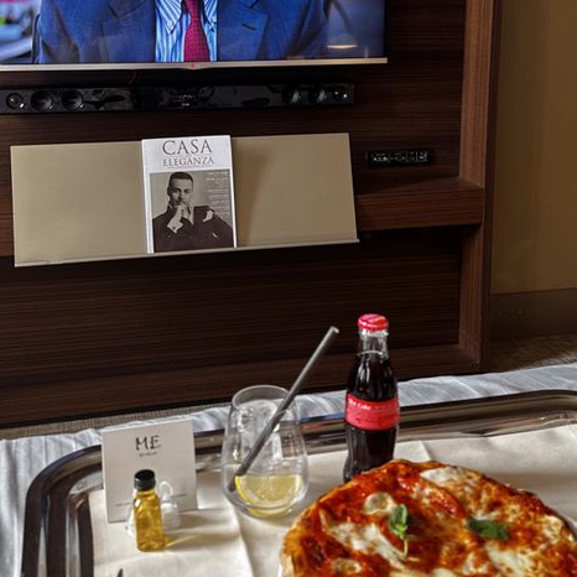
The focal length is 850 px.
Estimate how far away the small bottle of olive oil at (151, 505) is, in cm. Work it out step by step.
Opposite edges: (141, 469), (152, 552)
Actual size ≈ 9.0 cm
Size in the image = √((152 − 141)² + (552 − 469)²) = 84 px
Distance = focal length × actual size / size in the image = 850 × 9.0 / 84 = 91.1 cm
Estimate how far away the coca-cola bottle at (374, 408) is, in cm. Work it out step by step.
Opposite edges: (374, 314), (369, 470)
Actual size ≈ 18.9 cm
Size in the image = √((374 − 369)² + (470 − 314)²) = 156 px
Distance = focal length × actual size / size in the image = 850 × 18.9 / 156 = 103.0 cm
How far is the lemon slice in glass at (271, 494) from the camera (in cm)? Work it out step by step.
Opposite edges: (235, 492), (307, 491)
Actual size ≈ 8.4 cm
Size in the image = √((307 − 235)² + (492 − 491)²) = 72 px
Distance = focal length × actual size / size in the image = 850 × 8.4 / 72 = 99.2 cm
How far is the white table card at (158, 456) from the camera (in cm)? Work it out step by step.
Opposite edges: (122, 425), (122, 522)
Actual size ≈ 11.3 cm
Size in the image = 522 − 425 = 97 px
Distance = focal length × actual size / size in the image = 850 × 11.3 / 97 = 99.0 cm
